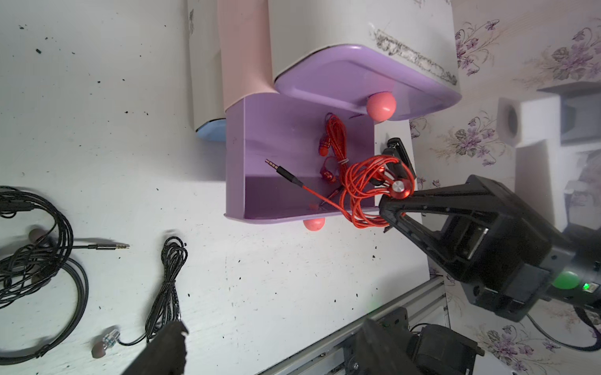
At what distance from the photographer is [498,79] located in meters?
0.660

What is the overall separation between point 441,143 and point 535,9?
0.305 meters

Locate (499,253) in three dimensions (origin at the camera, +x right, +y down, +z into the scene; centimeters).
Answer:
(13.7, 4.3, 20.2)

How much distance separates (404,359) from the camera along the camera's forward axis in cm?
7.7

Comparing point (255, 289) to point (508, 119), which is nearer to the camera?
point (508, 119)

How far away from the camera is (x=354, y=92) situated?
0.222 metres

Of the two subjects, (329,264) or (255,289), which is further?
(329,264)

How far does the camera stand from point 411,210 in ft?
0.741

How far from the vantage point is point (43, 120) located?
0.213 m

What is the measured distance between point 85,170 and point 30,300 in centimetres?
11.0

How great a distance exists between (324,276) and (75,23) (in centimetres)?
43.9

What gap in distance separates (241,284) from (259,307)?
42 mm

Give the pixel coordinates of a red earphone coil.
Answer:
(370, 187)

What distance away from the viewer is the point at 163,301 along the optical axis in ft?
0.847

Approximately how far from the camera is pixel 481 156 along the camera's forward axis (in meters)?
0.688

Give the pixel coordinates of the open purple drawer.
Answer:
(267,129)

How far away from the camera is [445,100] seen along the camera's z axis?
0.267 m

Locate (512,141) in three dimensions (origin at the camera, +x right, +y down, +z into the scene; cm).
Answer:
(14.3, -3.0, 19.7)

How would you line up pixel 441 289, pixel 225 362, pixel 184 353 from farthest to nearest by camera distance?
pixel 441 289
pixel 225 362
pixel 184 353
